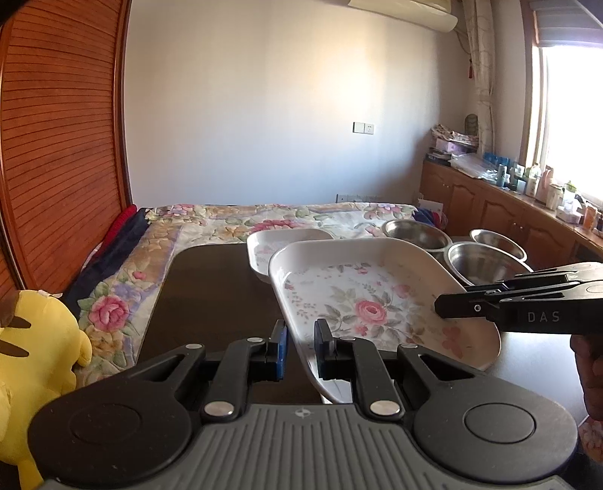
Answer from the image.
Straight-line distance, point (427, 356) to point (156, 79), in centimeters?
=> 227.3 centimeters.
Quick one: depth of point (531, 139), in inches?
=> 52.8 inches.
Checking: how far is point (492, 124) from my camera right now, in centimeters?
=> 160.9 centimeters.
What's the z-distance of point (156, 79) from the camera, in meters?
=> 1.512 meters.
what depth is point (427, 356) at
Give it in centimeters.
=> 8.7 centimeters.
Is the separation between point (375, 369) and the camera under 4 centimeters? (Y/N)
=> N.
